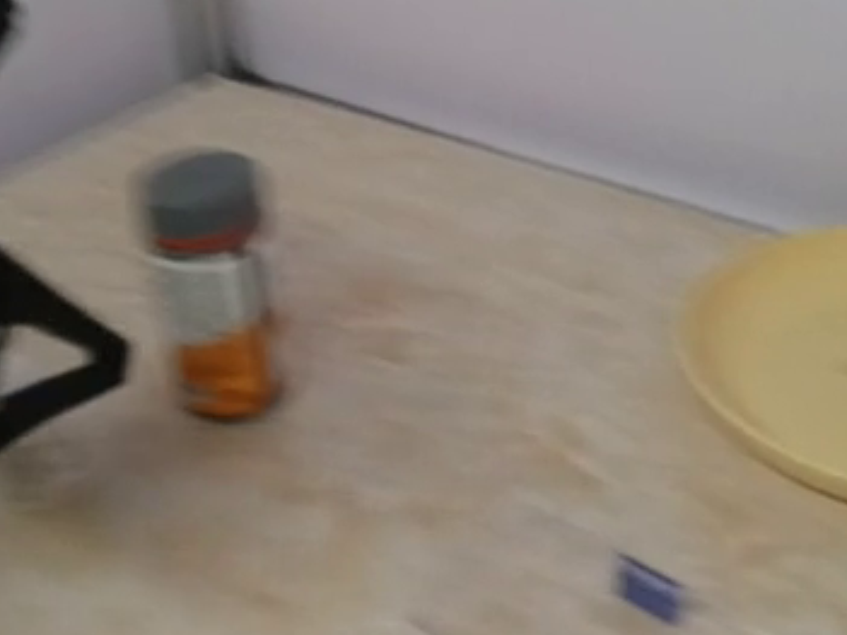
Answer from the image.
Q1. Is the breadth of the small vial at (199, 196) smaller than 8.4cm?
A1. Yep

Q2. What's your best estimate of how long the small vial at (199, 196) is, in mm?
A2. 114mm

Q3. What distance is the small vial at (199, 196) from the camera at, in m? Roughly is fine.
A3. 0.48m

